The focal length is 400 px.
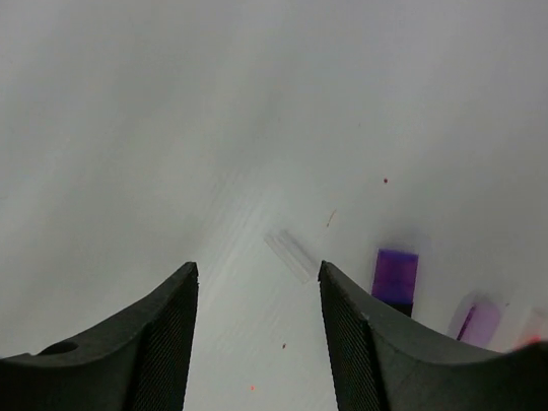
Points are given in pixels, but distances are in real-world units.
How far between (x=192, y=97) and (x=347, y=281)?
22.1 cm

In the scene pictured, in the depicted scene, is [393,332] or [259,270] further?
[259,270]

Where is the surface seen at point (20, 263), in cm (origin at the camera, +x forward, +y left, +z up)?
(31.5, 20.7, -4.7)

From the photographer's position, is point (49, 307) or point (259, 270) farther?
point (49, 307)

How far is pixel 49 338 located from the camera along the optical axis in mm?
310

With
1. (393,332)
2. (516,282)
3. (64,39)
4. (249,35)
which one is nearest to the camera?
(393,332)

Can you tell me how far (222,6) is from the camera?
0.296 meters

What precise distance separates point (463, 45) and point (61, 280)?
1.127 feet

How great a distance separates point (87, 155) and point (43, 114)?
53mm

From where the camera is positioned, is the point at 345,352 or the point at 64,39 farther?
the point at 64,39

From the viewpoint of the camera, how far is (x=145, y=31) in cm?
30.4

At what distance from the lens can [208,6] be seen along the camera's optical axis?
298 millimetres

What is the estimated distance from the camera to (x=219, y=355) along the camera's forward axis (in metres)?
0.289

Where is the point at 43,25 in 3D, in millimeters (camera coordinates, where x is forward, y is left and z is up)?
(317, 187, 145)

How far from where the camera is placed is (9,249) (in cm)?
31.7

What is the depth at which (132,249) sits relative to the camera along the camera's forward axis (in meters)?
0.301

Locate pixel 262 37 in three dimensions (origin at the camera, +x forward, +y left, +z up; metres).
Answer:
(0.291, 0.009, 0.122)

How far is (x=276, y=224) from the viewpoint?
28.6cm

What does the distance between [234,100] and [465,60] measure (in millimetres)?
160

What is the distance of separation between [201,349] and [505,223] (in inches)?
9.05

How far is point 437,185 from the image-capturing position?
27.1cm

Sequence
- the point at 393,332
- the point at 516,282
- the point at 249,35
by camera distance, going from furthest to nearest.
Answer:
the point at 249,35 → the point at 516,282 → the point at 393,332

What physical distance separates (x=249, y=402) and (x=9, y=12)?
36.4 centimetres
